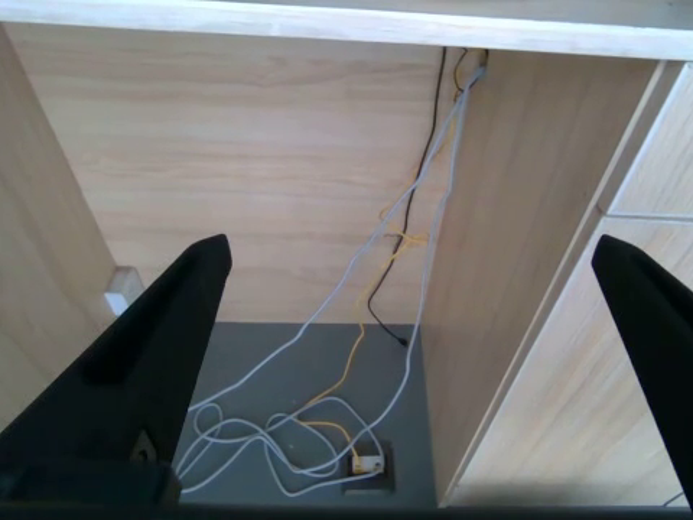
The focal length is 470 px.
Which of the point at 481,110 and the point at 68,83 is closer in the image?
the point at 481,110

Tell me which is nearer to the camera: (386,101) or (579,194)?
(579,194)

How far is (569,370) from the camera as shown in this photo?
544 mm

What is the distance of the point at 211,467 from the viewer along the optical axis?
1076 millimetres

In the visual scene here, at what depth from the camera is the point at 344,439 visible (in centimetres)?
109.2

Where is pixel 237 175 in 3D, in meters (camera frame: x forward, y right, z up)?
(0.979, -0.210, 0.164)

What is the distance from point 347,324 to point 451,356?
0.433 metres

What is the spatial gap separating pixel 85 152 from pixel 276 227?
38.3 centimetres

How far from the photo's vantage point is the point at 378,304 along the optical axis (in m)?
1.221

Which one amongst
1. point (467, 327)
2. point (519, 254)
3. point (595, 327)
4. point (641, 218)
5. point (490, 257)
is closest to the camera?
point (641, 218)

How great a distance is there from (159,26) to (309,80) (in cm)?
57.3

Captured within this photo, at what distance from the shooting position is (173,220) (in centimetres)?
106.8

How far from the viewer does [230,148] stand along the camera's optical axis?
937mm

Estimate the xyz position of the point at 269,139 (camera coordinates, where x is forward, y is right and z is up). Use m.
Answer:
(0.919, -0.140, 0.221)

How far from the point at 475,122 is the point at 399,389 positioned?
66.3cm

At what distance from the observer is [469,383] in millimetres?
753

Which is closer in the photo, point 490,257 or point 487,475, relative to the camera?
point 490,257

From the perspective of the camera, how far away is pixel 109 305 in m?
1.126

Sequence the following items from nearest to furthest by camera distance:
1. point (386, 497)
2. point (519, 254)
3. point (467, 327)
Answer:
point (519, 254)
point (467, 327)
point (386, 497)

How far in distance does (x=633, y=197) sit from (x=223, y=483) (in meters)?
1.003

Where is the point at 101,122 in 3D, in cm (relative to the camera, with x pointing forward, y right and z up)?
(91.4, -43.7, 24.7)

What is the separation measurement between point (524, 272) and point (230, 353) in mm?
884

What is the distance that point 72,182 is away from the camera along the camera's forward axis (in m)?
0.988
